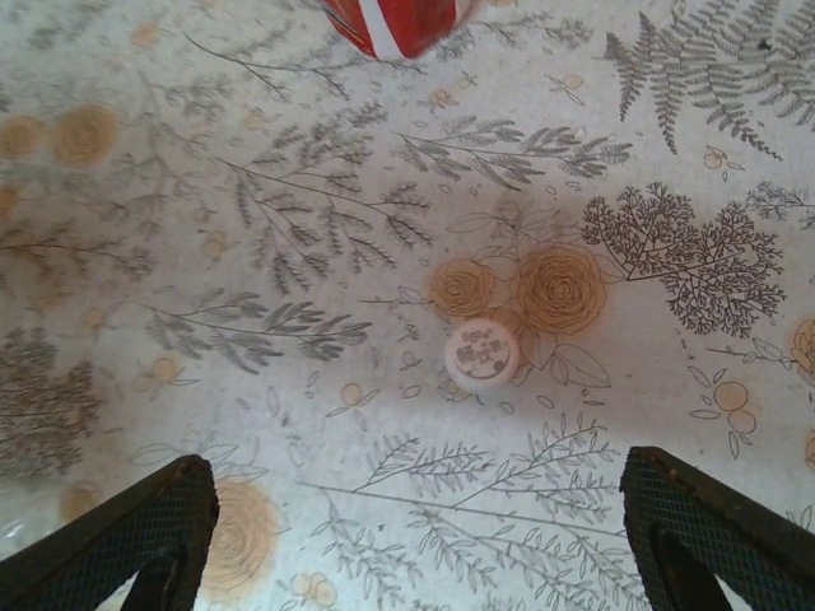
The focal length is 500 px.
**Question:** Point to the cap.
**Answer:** <483, 354>

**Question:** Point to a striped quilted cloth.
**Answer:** no striped quilted cloth visible

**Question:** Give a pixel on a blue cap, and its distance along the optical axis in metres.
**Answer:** not in this picture

